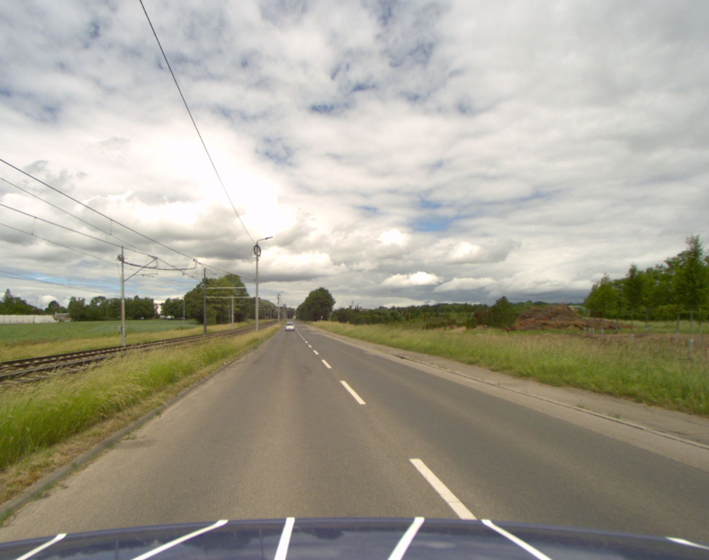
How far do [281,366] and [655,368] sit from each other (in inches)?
421

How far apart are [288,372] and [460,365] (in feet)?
21.7

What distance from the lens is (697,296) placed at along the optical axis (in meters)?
17.7

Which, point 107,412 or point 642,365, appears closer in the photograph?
point 107,412

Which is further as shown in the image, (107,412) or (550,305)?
(550,305)

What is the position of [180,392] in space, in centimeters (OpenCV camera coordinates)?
(-410, 260, 816)

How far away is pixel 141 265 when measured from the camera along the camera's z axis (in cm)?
3106

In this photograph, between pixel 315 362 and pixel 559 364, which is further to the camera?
pixel 315 362

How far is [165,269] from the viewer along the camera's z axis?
1234 inches

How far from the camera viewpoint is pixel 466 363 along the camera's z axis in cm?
1485

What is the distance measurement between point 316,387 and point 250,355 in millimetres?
10581

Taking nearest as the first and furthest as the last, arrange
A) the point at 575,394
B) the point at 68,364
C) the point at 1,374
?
the point at 575,394, the point at 1,374, the point at 68,364

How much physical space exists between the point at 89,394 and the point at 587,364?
12.8 metres

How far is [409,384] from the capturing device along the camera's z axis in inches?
417

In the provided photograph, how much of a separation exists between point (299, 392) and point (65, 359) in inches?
632

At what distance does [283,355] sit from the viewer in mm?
19217

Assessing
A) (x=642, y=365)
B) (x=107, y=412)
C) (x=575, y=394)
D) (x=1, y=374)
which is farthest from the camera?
(x=1, y=374)

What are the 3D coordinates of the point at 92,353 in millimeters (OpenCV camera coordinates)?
(-15800, 4293, 20296)

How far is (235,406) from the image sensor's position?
7.44 meters

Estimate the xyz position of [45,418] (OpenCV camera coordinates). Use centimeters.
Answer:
(-353, 154, 368)

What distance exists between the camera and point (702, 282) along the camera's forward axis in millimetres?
17763

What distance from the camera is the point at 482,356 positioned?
14.8m

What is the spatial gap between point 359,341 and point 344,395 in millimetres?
23891
